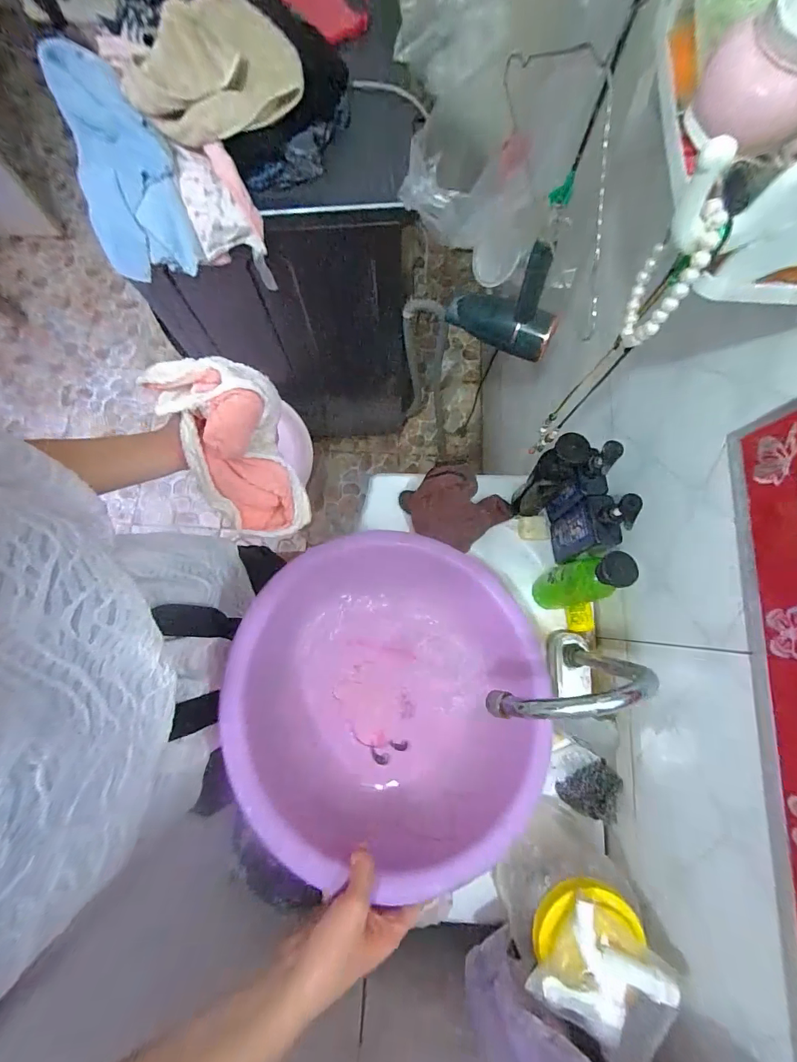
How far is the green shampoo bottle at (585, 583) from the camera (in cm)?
52.3
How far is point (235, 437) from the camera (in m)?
0.38
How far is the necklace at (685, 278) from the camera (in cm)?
27.8
